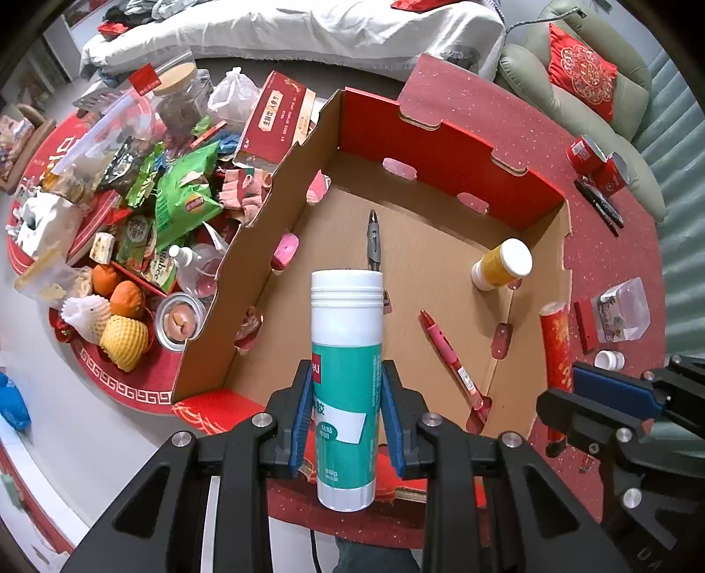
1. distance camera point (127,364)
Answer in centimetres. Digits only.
33.6
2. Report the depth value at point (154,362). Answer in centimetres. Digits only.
38.8
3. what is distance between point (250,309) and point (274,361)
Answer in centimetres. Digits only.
5.0
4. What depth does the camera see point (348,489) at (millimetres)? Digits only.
98
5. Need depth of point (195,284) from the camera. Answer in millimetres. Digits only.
359
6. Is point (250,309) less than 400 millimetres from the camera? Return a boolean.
True
